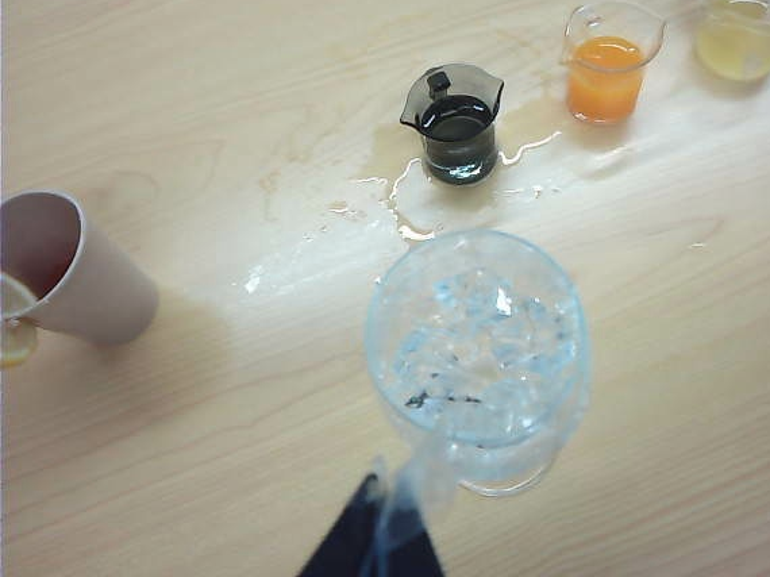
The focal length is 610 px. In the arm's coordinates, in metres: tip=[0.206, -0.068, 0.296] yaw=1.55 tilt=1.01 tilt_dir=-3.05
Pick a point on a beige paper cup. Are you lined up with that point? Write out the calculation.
Beige paper cup: at (95, 296)
Where the gripper would land if lowered vertically: (508, 566)
Gap right in the picture ≈ -0.225 m
Gap up in the picture ≈ 0.129 m
Picture right, in the arm's axes = (cos(yaw), sin(yaw)) = (cos(1.55), sin(1.55)) = (0.021, 1.000)
Picture up, in the arm's axes = (-sin(yaw), cos(yaw)) = (-1.000, 0.021)
Move = gap right × picture right + gap up × picture up = -0.225 × (0.021, 1.000) + 0.129 × (-1.000, 0.021) = (-0.134, -0.222) m
Goal = tip + move = (0.206, -0.068) + (-0.134, -0.222) = (0.072, -0.290) m
Length of the move = √((-0.134)² + (-0.222)²) = 0.259 m
Lined up (within 0.02 m)? 0.259 ≥ 0.02, so no
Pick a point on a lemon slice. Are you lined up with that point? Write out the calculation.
Lemon slice: at (19, 333)
Where the gripper would land if lowered vertically: (508, 566)
Gap right in the picture ≈ -0.245 m
Gap up in the picture ≈ 0.100 m
Picture right, in the arm's axes = (cos(yaw), sin(yaw)) = (cos(1.55), sin(1.55)) = (0.021, 1.000)
Picture up, in the arm's axes = (-sin(yaw), cos(yaw)) = (-1.000, 0.021)
Move = gap right × picture right + gap up × picture up = -0.245 × (0.021, 1.000) + 0.100 × (-1.000, 0.021) = (-0.105, -0.243) m
Goal = tip + move = (0.206, -0.068) + (-0.105, -0.243) = (0.101, -0.311) m
Length of the move = √((-0.105)² + (-0.243)²) = 0.265 m
Lined up (within 0.02 m)? 0.265 ≥ 0.02, so no
